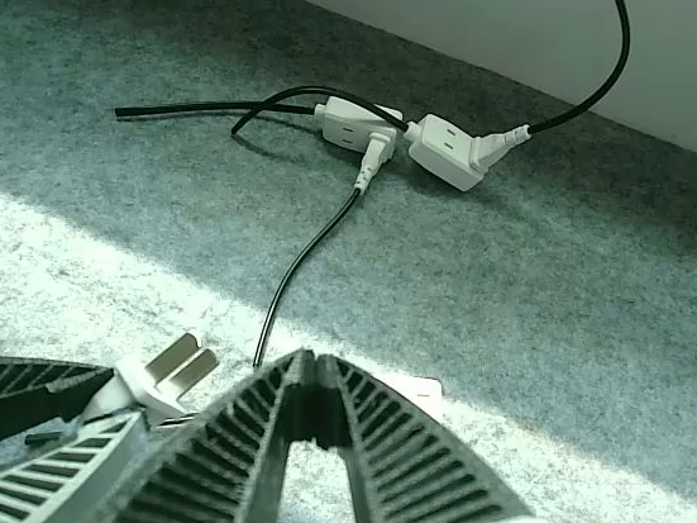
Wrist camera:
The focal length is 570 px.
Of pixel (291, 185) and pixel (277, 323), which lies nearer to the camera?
Pixel (277, 323), it seems.
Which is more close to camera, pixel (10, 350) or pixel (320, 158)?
Pixel (10, 350) is nearer the lens.
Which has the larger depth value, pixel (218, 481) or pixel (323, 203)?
My answer is pixel (323, 203).
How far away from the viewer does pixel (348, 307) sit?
Estimated at 0.315 meters.
